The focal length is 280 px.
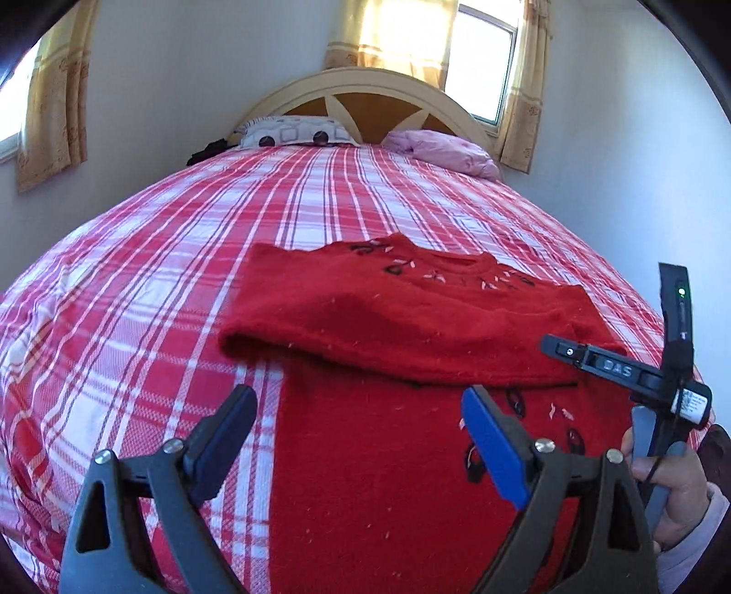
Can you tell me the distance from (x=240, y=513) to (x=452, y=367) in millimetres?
174

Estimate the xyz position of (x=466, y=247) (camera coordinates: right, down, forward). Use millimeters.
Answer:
(177, -108, 430)

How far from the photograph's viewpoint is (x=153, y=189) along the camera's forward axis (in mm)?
509

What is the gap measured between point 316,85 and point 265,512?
6.282 ft

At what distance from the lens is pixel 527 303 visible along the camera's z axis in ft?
1.00

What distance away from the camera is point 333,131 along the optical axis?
1184 mm

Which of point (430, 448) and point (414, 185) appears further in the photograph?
point (414, 185)

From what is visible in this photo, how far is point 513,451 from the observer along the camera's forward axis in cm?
6.9

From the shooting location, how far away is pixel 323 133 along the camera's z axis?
116.6 centimetres

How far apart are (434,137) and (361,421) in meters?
1.48

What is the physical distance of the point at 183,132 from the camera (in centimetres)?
116.2

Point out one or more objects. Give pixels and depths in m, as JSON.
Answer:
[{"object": "headboard", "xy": [366, 92], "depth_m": 1.313}, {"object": "plaid bedspread", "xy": [137, 283], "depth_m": 0.244}, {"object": "sleeve", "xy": [393, 329], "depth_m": 0.209}]

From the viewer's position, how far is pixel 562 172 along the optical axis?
56.67 inches

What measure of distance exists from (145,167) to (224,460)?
1620mm

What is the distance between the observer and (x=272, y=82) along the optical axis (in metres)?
1.27

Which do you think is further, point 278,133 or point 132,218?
point 278,133

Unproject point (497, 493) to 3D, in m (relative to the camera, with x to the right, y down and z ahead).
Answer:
(0.086, 0.112, 0.134)

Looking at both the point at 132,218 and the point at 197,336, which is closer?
the point at 197,336
